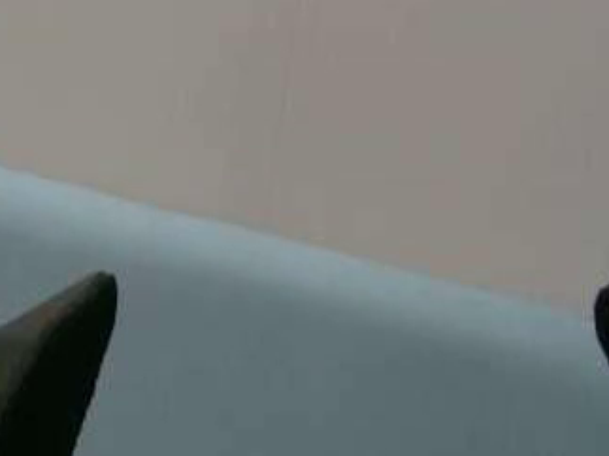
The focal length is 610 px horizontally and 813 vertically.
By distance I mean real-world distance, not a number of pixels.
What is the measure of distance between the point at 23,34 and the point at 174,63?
6.43 inches

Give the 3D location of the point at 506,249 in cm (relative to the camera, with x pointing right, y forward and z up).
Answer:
(25.0, 76.0, -2.1)

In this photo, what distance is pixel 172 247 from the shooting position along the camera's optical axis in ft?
1.303

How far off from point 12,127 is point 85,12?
127 mm

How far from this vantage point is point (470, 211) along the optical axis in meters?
0.753

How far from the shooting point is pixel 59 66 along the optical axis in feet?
2.267

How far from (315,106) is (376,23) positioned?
0.326ft

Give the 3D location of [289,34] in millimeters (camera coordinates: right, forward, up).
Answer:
(-18, 716, 164)

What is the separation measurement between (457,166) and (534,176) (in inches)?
3.87

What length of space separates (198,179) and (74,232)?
36.6 cm

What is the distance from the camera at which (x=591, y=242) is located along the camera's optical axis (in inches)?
30.27

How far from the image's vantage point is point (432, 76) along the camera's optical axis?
2.415ft

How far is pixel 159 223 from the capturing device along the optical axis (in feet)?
1.298

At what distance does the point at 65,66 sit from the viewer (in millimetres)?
691

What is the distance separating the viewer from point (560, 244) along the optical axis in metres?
0.765

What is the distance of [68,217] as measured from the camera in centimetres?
35.7

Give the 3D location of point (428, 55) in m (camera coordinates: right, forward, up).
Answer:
(0.146, 0.734, 0.150)

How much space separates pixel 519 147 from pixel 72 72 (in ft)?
1.726
